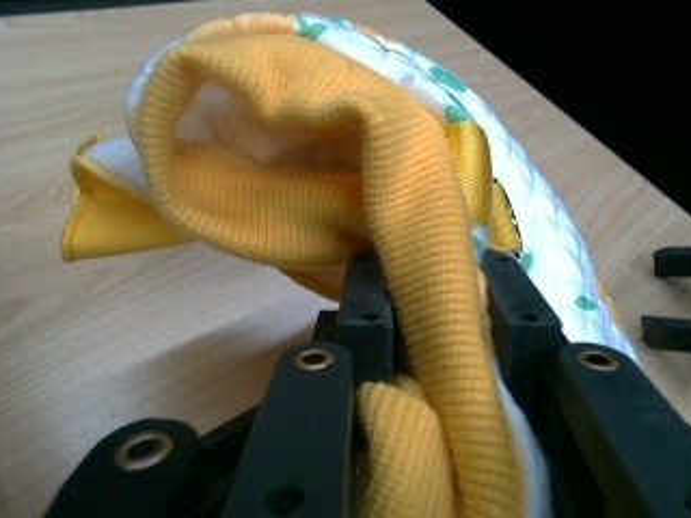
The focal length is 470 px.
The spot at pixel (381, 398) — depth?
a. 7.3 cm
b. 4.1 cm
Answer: a. 7.3 cm
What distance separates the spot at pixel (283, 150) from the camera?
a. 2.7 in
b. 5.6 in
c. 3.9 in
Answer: c. 3.9 in
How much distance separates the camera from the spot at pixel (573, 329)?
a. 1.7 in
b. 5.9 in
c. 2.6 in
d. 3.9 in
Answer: d. 3.9 in
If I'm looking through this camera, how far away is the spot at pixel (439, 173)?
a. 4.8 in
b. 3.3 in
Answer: b. 3.3 in
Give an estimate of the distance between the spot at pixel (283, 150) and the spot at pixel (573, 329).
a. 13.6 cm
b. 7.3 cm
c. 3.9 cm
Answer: b. 7.3 cm
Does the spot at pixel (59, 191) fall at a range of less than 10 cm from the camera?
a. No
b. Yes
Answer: a. No
